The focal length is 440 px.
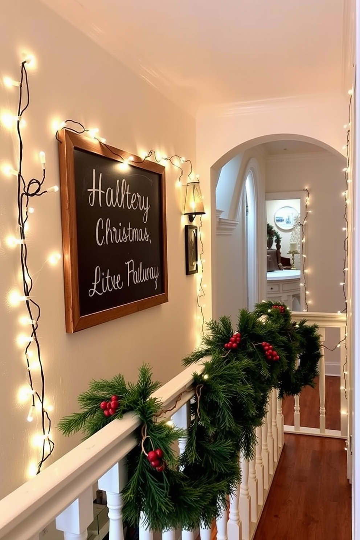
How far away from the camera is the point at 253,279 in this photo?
5402mm

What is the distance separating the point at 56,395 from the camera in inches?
69.5

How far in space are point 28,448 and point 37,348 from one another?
0.36m

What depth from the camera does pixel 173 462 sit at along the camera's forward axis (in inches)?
35.0

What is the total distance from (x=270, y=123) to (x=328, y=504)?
97.1 inches

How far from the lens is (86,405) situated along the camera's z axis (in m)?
1.05

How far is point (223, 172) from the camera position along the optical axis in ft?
14.7

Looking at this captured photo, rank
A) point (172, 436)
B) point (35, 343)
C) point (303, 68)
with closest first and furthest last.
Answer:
point (172, 436) < point (35, 343) < point (303, 68)

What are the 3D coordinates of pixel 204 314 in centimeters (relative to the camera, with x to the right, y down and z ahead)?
(19, 35, 342)

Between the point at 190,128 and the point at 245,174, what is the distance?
62.4 inches

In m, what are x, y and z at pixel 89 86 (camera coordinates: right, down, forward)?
(-0.41, -0.83, 1.99)

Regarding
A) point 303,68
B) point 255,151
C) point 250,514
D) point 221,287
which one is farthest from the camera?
point 255,151

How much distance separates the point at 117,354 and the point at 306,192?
3.79 m

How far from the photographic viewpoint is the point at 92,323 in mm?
1945

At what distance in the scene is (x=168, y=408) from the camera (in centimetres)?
110

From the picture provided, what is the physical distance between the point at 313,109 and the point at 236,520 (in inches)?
102

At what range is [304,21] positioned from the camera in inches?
79.5

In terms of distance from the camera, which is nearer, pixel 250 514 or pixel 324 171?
pixel 250 514

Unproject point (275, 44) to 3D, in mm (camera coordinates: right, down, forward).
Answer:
(494, -1161, 2246)

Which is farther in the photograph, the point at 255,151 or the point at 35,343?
the point at 255,151

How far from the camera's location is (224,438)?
1.18 m

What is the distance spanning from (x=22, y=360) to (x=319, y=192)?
174 inches
